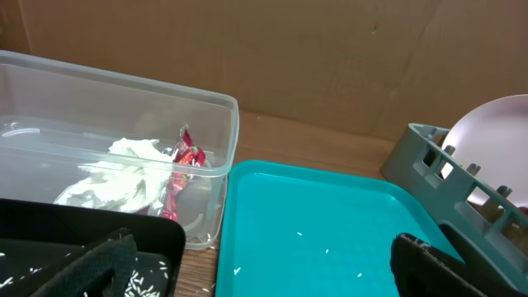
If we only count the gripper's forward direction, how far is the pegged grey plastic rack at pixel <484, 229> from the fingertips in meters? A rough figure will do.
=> Still 0.18 m.
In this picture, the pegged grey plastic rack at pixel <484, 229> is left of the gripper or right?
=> Looks like right.
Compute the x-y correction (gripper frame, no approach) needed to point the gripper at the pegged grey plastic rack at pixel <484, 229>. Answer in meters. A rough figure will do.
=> It's 0.27 m to the right and 0.16 m down.
